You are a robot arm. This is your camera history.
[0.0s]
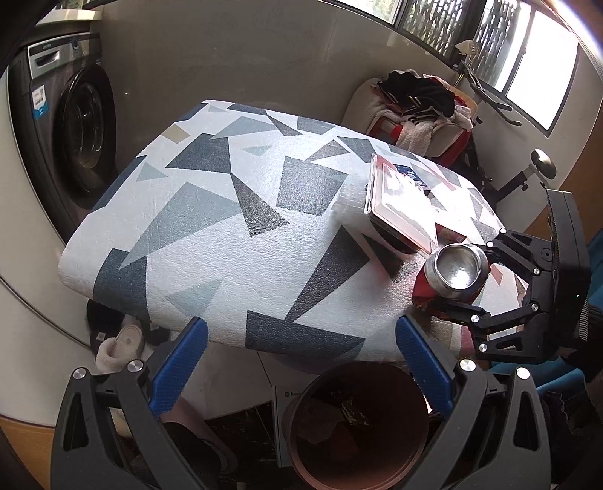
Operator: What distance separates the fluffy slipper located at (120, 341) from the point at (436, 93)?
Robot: ~1620 millimeters
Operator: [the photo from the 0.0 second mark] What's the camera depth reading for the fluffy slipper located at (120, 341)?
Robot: 503 millimeters or so.
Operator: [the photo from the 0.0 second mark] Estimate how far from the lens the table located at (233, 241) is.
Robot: The camera is 256 millimeters from the table located at (233, 241).
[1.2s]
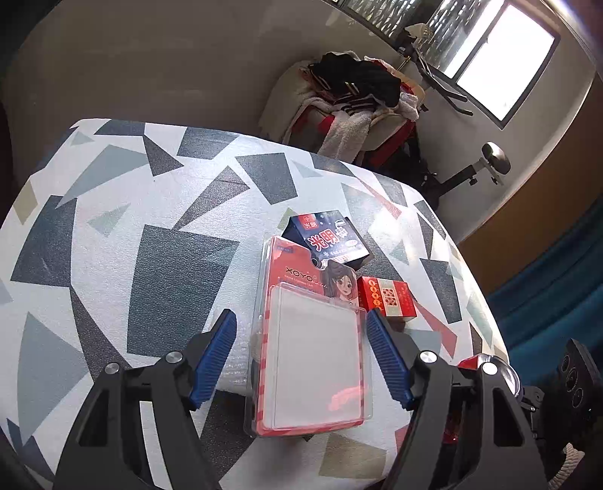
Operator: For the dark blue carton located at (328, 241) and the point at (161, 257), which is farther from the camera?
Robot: The farther one is the dark blue carton located at (328, 241).
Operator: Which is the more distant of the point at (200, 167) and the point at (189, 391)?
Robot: the point at (200, 167)
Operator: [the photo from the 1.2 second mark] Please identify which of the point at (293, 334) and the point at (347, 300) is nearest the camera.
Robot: Going with the point at (293, 334).
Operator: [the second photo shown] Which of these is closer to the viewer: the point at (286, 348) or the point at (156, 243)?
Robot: Should be the point at (286, 348).
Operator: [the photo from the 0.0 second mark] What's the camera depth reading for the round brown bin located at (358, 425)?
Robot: The camera is 426 millimeters from the round brown bin located at (358, 425).
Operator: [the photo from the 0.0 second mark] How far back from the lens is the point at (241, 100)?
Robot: 973 millimeters.
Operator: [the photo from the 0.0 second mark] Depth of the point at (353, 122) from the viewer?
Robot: Approximately 1170 millimeters.
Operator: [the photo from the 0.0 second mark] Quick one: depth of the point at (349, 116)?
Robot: Depth: 1183 millimeters.
